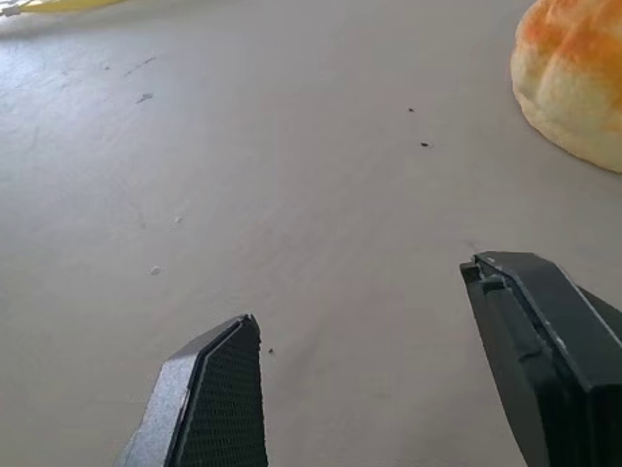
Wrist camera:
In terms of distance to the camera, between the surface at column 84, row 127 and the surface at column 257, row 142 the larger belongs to the surface at column 84, row 127.
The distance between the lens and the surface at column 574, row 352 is 6.2 cm.
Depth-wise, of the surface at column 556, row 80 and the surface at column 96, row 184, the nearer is the surface at column 556, row 80.
